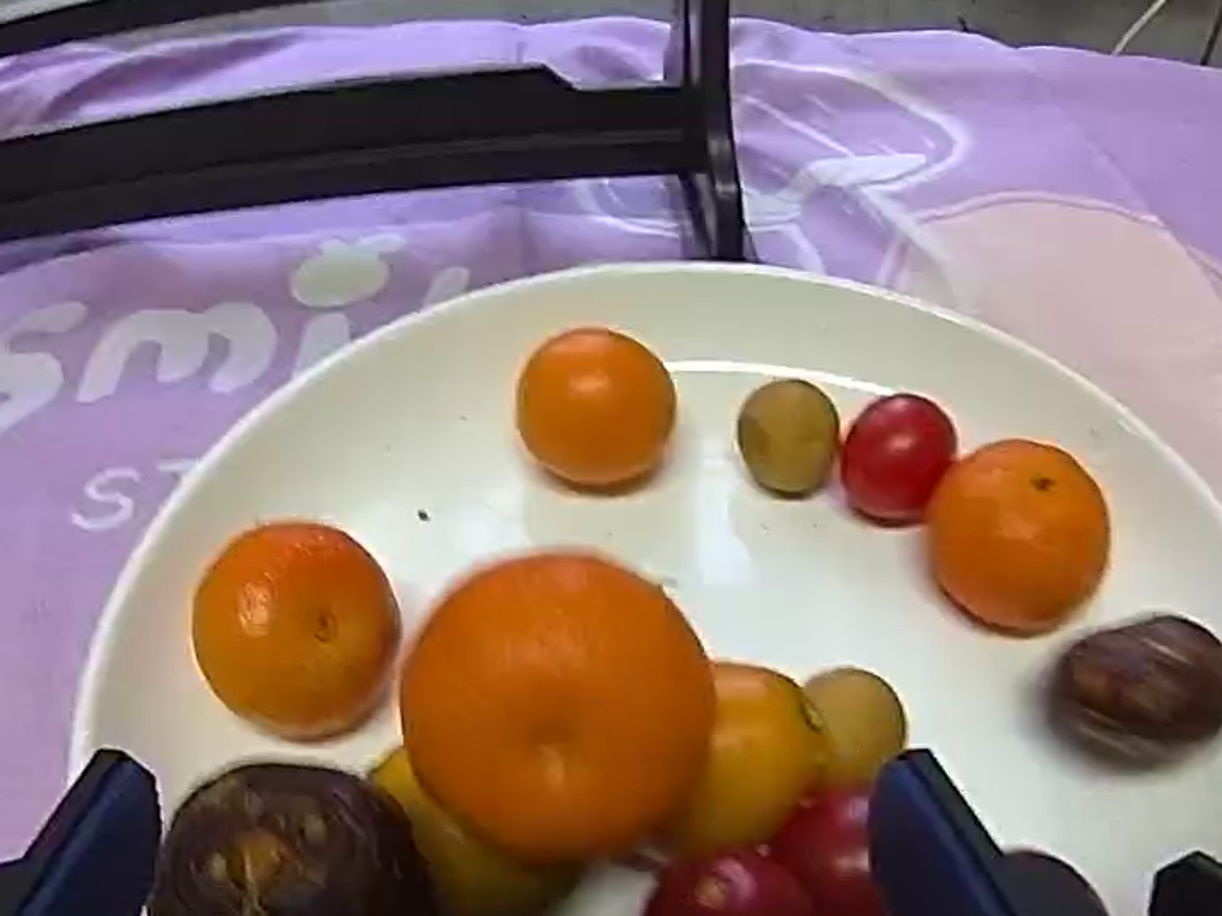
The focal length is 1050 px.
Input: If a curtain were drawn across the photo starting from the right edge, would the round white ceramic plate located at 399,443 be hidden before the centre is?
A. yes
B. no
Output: B.
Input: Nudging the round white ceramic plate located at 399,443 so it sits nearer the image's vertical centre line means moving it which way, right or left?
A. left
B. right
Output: B.
